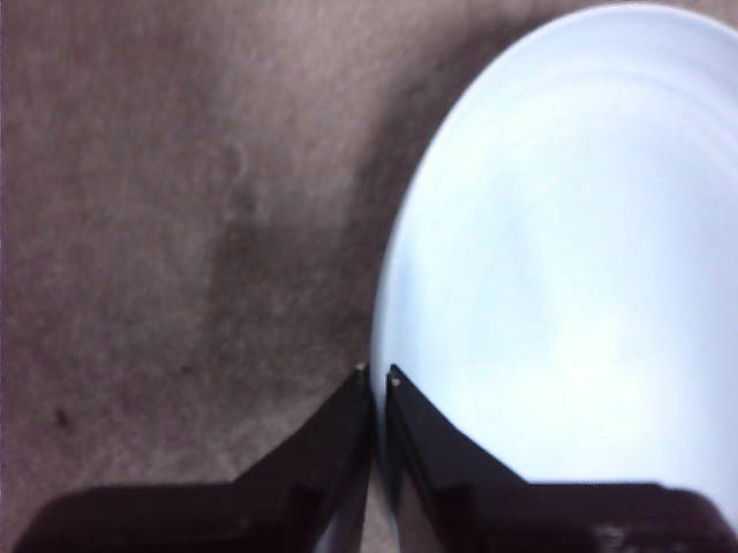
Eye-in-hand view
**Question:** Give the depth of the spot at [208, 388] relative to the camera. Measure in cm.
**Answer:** 13.1

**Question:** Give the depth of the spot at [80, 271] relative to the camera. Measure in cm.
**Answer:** 12.5

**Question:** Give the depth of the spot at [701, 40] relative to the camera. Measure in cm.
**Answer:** 15.7

